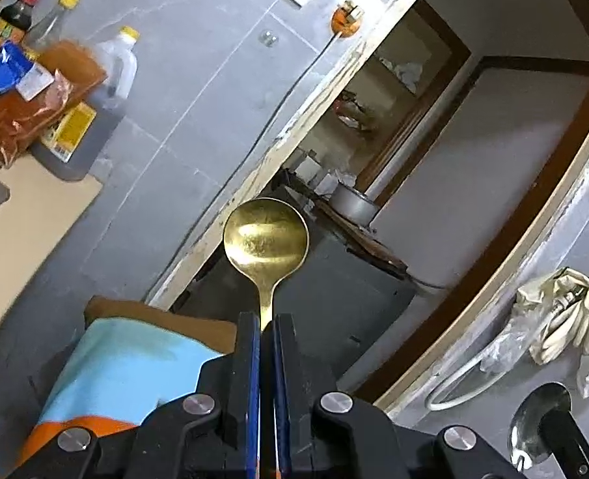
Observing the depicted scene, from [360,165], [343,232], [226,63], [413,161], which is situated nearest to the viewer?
[226,63]

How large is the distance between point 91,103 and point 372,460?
597 millimetres

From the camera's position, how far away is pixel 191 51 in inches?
23.90

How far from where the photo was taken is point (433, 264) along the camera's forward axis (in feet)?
4.880

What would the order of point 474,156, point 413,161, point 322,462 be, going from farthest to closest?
point 413,161
point 474,156
point 322,462

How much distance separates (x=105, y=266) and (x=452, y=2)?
79.99 inches

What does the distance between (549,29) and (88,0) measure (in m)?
1.706

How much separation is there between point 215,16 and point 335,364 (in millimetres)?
1244

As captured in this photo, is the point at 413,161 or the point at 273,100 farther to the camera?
the point at 413,161

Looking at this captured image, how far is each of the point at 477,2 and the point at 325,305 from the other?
1.609 metres

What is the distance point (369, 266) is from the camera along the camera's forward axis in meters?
1.307

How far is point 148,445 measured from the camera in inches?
2.58

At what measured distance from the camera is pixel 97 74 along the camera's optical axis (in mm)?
495

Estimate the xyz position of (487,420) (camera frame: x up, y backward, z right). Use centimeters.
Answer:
(-49.1, -92.1, 52.9)

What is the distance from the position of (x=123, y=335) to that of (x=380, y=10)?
684mm

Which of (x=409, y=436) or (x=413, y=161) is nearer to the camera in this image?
(x=409, y=436)

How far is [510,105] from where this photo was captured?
5.100 feet

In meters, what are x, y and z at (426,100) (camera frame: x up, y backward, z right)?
(0.741, -2.007, 0.727)

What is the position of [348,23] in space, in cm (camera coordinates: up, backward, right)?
(37.6, -62.8, 10.1)

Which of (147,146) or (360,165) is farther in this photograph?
(360,165)

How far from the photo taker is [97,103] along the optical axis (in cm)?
51.8

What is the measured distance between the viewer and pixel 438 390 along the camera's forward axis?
2.927 feet

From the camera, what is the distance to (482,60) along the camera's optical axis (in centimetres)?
190.2
